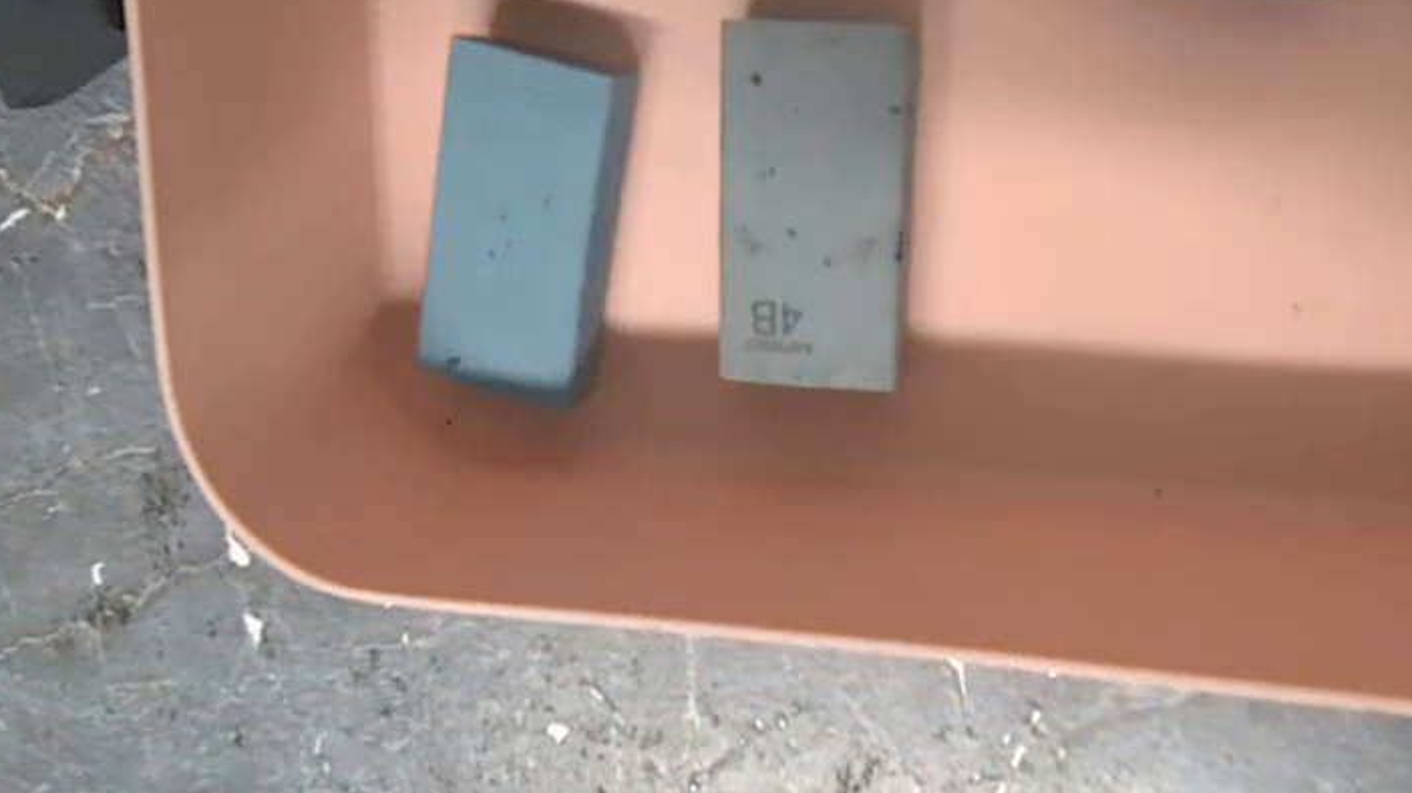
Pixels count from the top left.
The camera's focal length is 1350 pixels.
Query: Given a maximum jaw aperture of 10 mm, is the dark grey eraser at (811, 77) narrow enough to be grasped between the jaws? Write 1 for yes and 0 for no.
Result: 0
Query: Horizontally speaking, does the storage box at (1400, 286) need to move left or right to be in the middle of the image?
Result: Left.
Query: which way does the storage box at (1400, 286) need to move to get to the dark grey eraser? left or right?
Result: Left.
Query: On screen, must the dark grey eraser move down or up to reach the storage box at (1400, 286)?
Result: Down.
